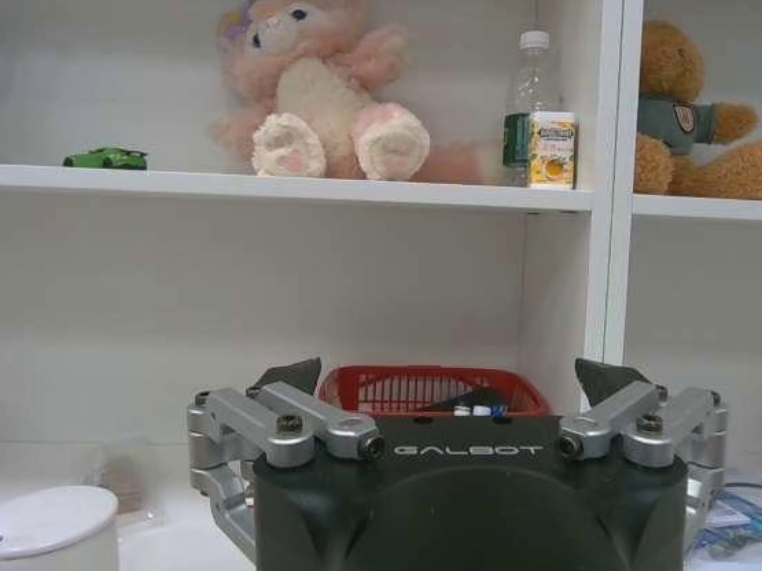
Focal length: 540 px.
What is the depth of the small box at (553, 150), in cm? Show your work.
Physical size ~ 4.6 cm
Endpoints: (529, 149), (575, 151)
Size in the image = sqrt((575 - 529)**2 + (151 - 149)**2) = 46 px
Distance = focal length * physical size / size in the image = 540 * 4.6 / 46 = 54.0 cm
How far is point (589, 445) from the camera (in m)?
0.124
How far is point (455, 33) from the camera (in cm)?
71.1
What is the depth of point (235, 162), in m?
0.699
